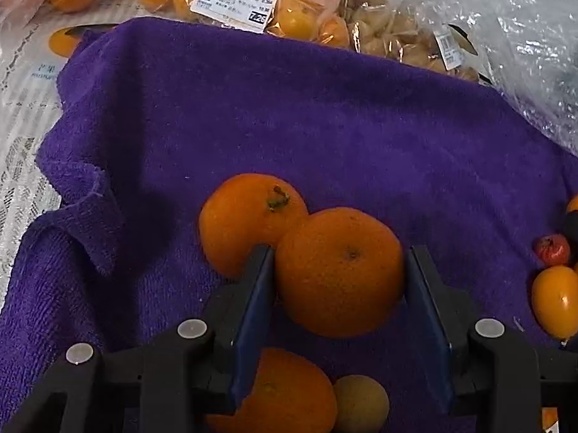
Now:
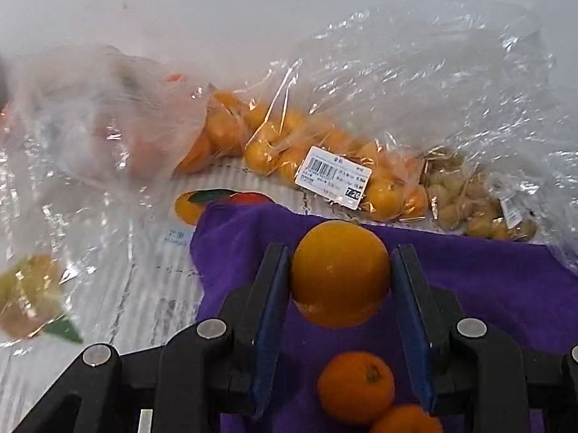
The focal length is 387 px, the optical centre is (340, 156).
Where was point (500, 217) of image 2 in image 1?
[436, 54]
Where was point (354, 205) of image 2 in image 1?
[259, 29]
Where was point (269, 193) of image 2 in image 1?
hidden
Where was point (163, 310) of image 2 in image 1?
[17, 150]
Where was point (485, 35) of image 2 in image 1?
out of view
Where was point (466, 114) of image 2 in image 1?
out of view
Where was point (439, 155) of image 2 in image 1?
out of view
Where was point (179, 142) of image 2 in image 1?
out of view
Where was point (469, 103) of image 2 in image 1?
out of view
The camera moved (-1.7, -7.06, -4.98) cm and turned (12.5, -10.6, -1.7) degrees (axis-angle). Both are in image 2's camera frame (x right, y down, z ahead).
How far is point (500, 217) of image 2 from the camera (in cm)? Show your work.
Match in image 1: (436, 54)
Lens distortion: too large to triangulate
Estimated depth ≈ 32.7 cm
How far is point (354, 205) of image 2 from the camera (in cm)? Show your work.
Match in image 1: (259, 29)
Lens distortion: too large to triangulate
Estimated depth ≈ 31.8 cm
